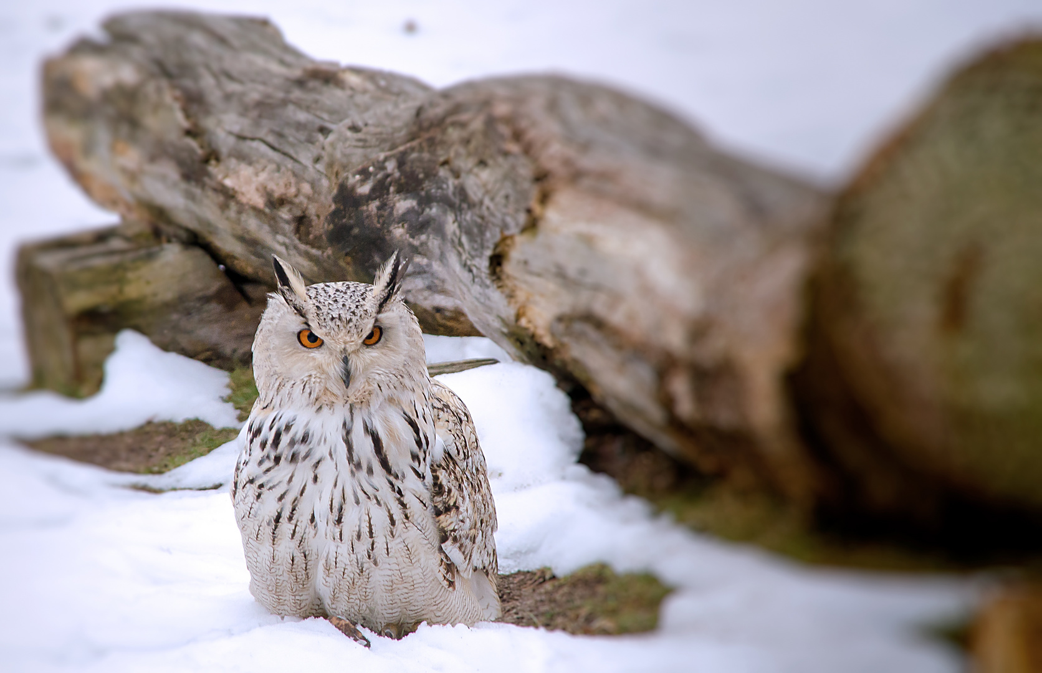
**Question:** the owl @ (359, 466), width
I need it in feet. Leave out the unit.
**Answer:** 1.4

**Question:** From end to end, how long is the owl @ (359, 466) in feet? Leave out the unit.
**Answer:** 2.1

**Question:** Report the depth value at the owl @ (359, 466). I need it in feet. Leave out the unit.
**Answer:** 4.4

